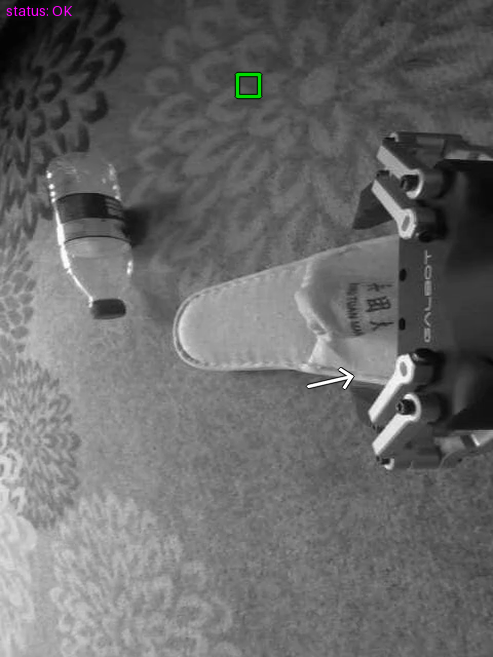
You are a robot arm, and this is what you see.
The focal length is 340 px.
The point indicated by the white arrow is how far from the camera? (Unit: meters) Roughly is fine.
0.24
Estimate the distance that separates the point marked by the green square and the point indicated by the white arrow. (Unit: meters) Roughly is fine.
0.29
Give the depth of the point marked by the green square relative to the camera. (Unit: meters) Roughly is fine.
0.32
